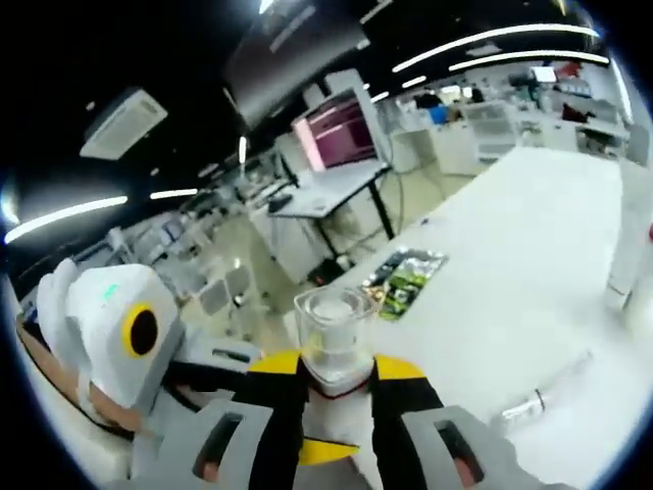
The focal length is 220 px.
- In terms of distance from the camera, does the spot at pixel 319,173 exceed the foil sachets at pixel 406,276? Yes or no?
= Yes.
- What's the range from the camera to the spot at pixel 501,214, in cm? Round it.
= 36
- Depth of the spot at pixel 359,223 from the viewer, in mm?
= 1957
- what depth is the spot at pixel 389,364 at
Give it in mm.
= 89
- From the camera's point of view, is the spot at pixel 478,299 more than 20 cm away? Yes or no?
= Yes.
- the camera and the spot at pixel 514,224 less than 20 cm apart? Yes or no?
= No.
